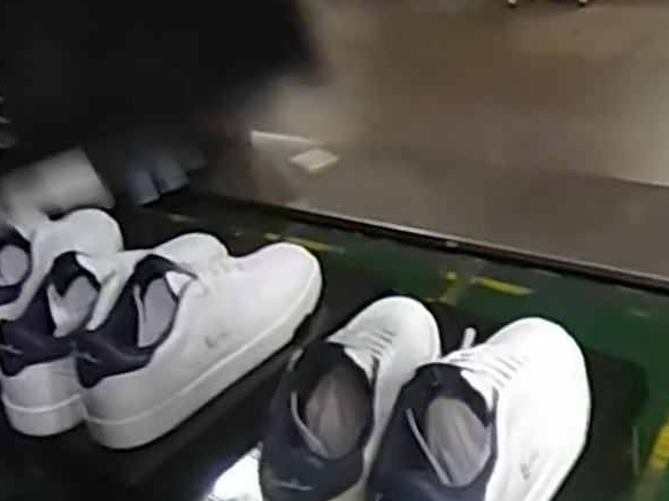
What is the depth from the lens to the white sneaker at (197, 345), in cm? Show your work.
Edge pixels: (86, 426), (315, 255)
Physical span parallel to the image plane ~ 26.4 cm
Apparent span = sqrt((315 - 86)**2 + (426 - 255)**2) = 286 px
Focal length ~ 900 px
Depth = focal length * physical span / apparent span = 900 * 26.4 / 286 = 83.1 cm
